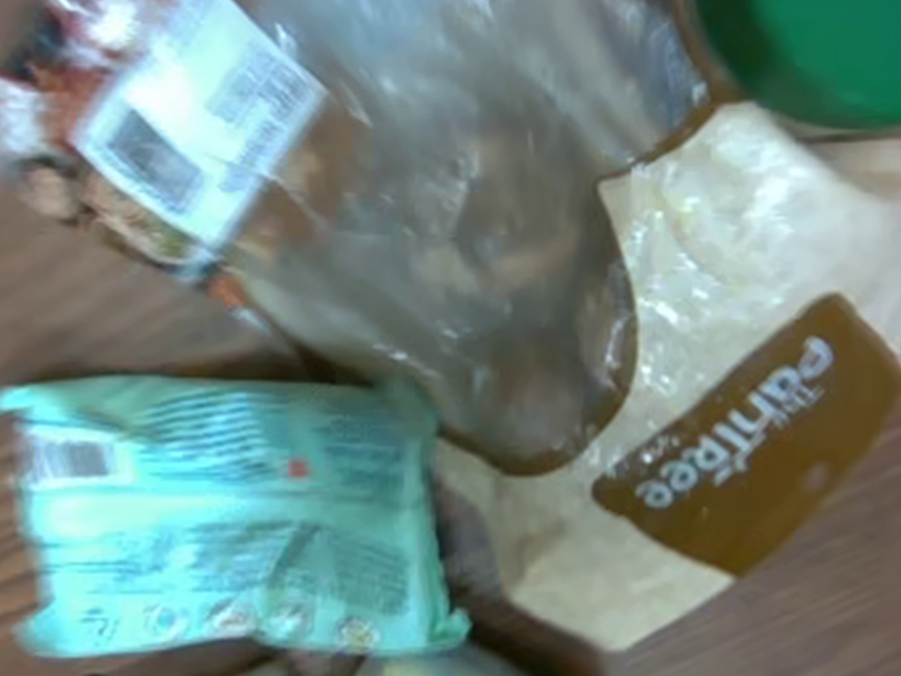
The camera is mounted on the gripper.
Depth estimate for the teal packet @ (228, 521), please.
22.2 centimeters

Estimate the actual length of the teal packet @ (228, 521).
11.0 centimeters

